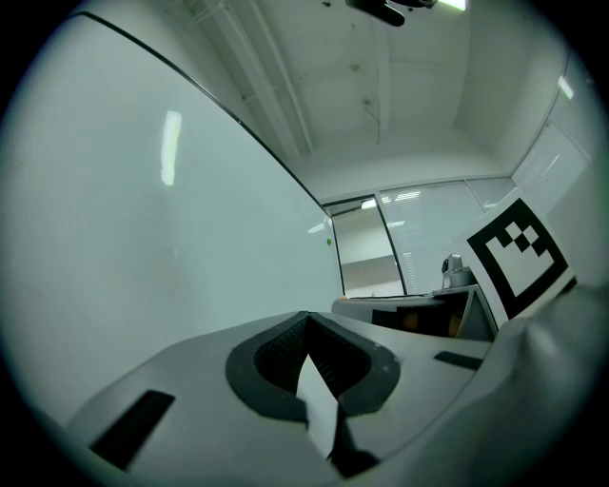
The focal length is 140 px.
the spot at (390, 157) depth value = 5.2ft.
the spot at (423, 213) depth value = 4.0ft.
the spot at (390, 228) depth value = 4.2ft.
